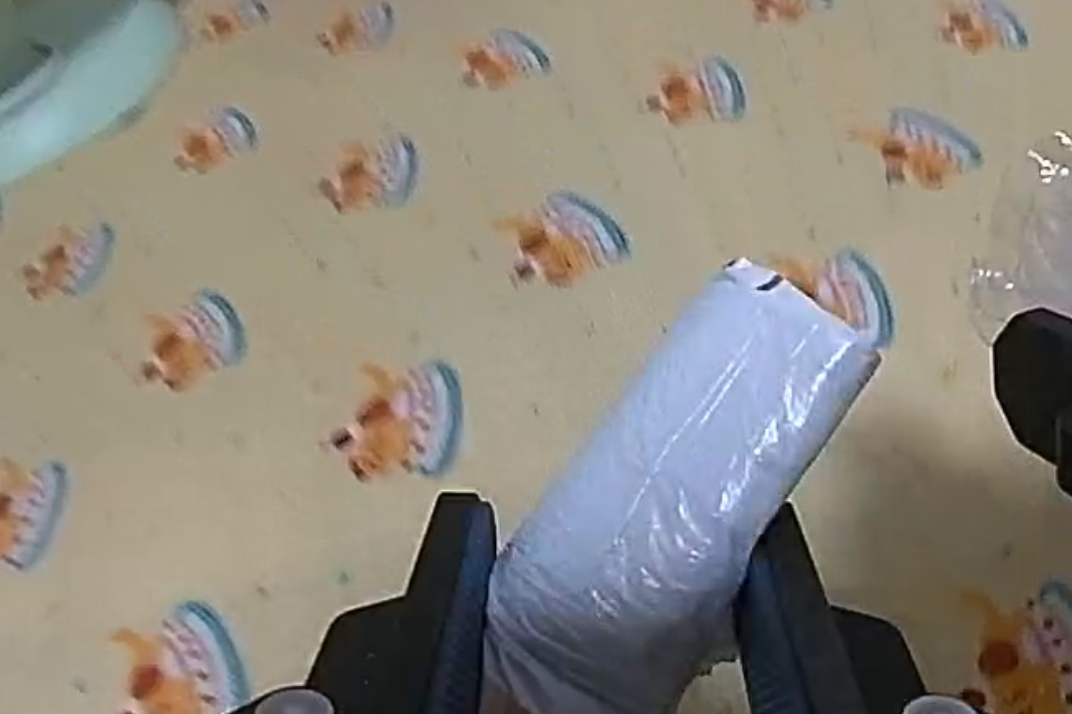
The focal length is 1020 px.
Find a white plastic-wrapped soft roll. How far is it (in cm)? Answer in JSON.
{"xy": [615, 579], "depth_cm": 10.9}
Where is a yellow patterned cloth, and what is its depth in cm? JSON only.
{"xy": [48, 475], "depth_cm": 25.7}
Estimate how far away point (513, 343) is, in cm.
27.6
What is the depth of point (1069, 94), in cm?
33.0
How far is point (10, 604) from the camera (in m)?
0.223
